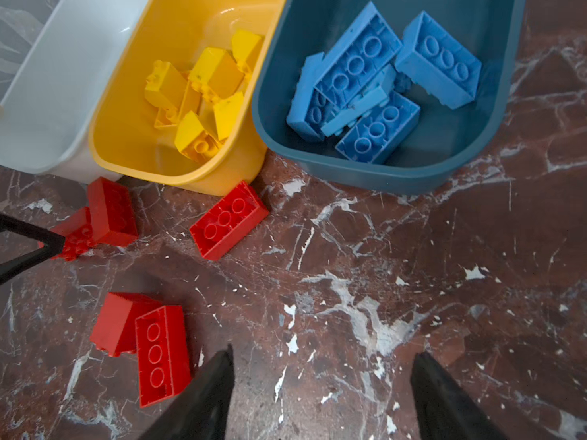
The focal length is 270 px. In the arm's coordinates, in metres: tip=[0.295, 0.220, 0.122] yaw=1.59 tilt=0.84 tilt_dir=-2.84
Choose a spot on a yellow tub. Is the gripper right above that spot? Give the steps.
Yellow tub: pixel (129, 106)
Where the gripper would land: (361, 335)
Offset right in the picture ≈ -0.216 m
Offset up in the picture ≈ 0.200 m
Picture right, in the arm's axes = (cos(yaw), sin(yaw)) = (cos(1.59), sin(1.59)) = (-0.019, 1.000)
Picture up, in the arm's axes = (-sin(yaw), cos(yaw)) = (-1.000, -0.019)
Move = offset right · picture right + offset up · picture up = -0.216 · (-0.019, 1.000) + 0.200 · (-1.000, -0.019) = (-0.196, -0.220) m
Goal = tip + move = (0.295, 0.220) + (-0.196, -0.220) = (0.099, 0.000) m
Distance to move = √((-0.196)² + (-0.220)²) = 0.295 m
Lined up (within 0.02 m)? 0.295 ≥ 0.02, so no
